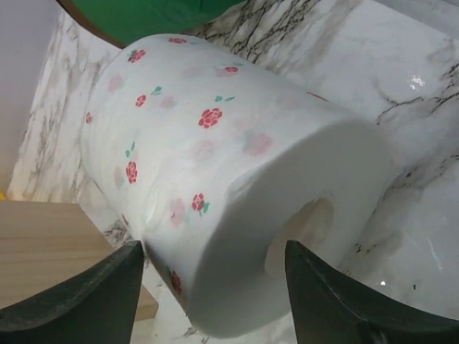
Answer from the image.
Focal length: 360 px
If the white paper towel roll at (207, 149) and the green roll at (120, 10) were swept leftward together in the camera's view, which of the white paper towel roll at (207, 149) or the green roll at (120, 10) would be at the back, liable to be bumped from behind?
the white paper towel roll

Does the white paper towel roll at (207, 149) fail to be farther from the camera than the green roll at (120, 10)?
yes

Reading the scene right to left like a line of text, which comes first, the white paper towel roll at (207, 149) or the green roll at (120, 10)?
the white paper towel roll

